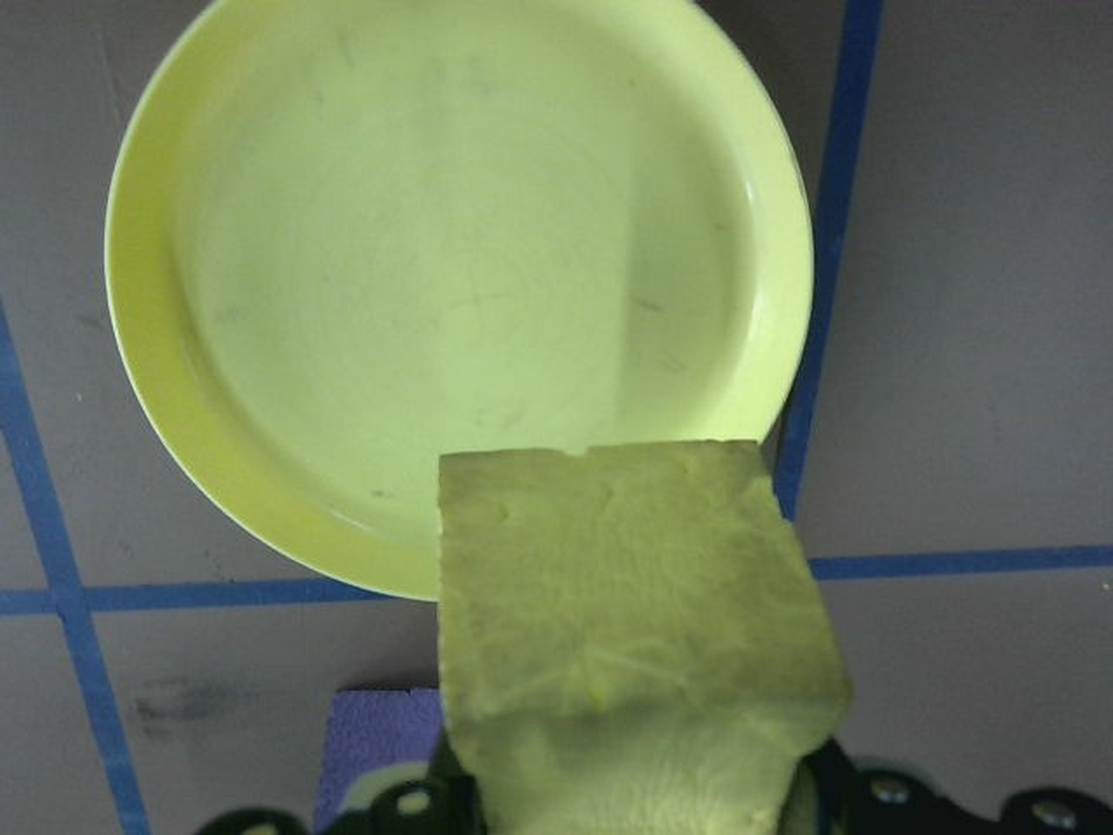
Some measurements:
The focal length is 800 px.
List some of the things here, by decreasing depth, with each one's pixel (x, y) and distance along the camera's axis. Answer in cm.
purple block: [367, 731], 27.6 cm
yellow plate: [352, 246], 22.0 cm

